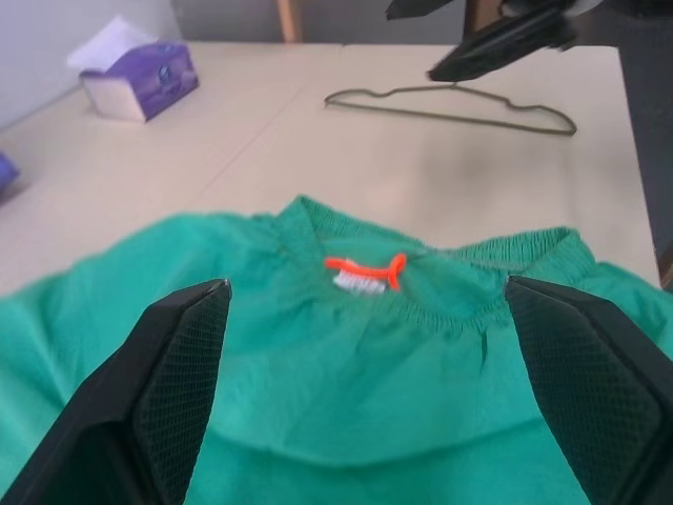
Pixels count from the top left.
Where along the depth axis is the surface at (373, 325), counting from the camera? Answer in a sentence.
The depth of the surface at (373, 325) is 0.236 m.
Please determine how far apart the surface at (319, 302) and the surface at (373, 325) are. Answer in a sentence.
The distance of the surface at (319, 302) from the surface at (373, 325) is about 0.042 m.
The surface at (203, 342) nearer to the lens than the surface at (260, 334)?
Yes.
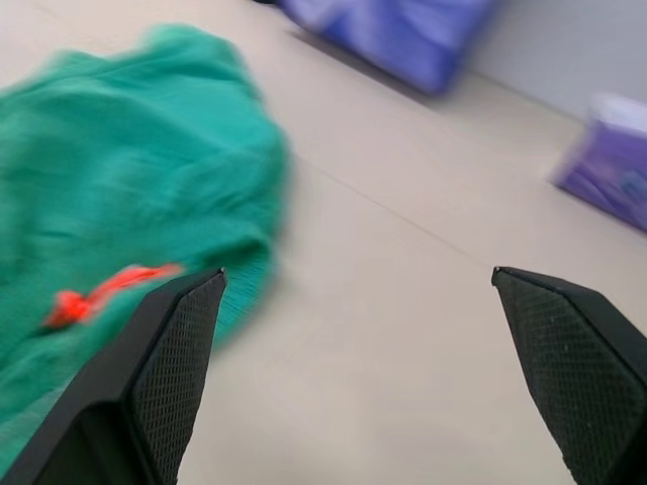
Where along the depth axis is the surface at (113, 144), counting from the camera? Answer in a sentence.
The depth of the surface at (113, 144) is 0.265 m.
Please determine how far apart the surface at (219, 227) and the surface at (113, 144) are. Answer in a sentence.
The distance of the surface at (219, 227) from the surface at (113, 144) is about 0.097 m.
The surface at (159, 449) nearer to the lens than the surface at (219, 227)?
Yes.
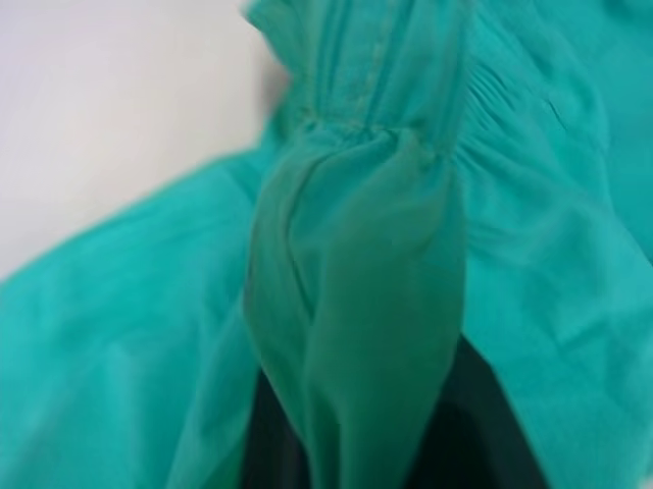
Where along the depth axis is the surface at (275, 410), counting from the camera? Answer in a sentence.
The depth of the surface at (275, 410) is 0.061 m.
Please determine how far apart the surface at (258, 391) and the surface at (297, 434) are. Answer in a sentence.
The distance of the surface at (258, 391) from the surface at (297, 434) is about 0.009 m.
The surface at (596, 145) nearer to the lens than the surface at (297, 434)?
No.
